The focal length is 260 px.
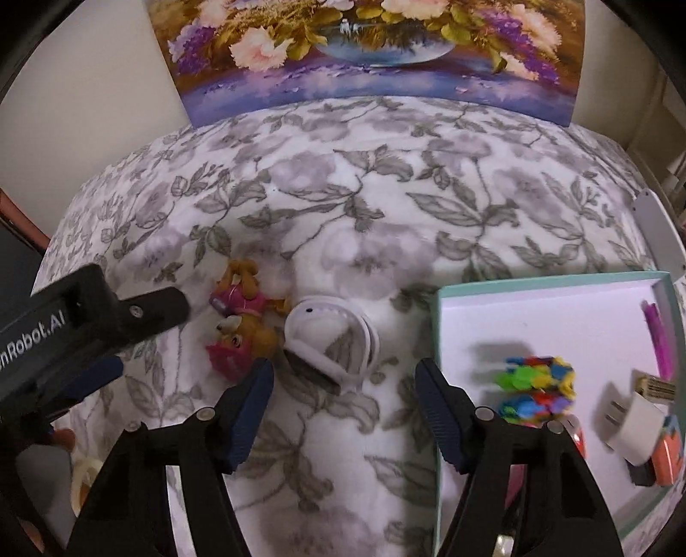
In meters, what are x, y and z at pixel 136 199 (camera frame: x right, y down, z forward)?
(-0.291, -0.135, 0.270)

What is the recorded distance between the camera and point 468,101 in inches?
9.70

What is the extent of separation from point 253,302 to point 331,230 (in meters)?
0.08

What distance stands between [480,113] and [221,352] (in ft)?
1.20

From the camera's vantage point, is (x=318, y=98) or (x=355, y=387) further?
(x=318, y=98)

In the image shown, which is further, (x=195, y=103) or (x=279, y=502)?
(x=195, y=103)

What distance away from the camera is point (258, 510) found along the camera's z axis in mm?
123

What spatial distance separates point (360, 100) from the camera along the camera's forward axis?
10.43 inches

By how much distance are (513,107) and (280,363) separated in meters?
0.41

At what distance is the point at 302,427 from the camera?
143mm

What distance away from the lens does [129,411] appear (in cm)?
15.8

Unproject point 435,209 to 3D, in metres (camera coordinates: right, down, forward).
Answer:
(0.072, -0.065, 0.186)

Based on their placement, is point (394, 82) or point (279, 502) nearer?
point (279, 502)

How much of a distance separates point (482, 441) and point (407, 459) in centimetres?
8.3

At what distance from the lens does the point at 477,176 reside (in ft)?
0.64

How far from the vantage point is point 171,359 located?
0.17 metres

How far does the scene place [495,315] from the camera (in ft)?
0.49
